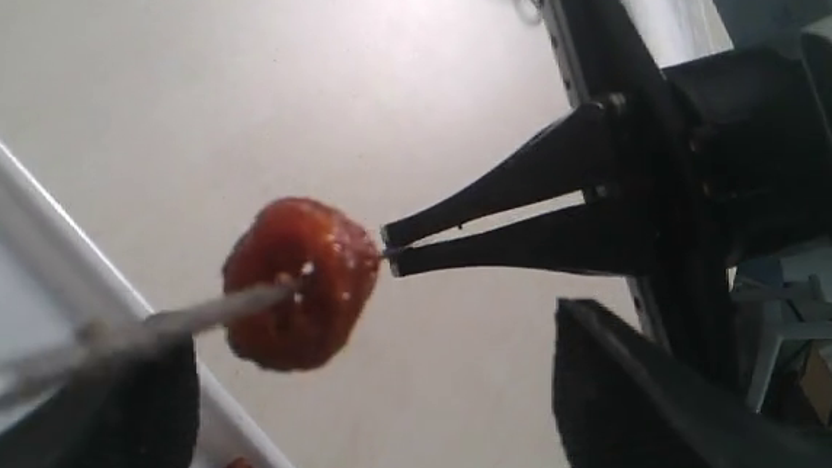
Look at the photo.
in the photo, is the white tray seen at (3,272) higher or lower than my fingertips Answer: Higher.
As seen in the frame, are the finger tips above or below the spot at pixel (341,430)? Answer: Above.
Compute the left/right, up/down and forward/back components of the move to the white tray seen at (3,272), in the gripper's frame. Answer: Left: 11.7cm, then down: 4.1cm, then forward: 10.4cm.
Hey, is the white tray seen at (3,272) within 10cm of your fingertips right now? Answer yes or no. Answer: No.
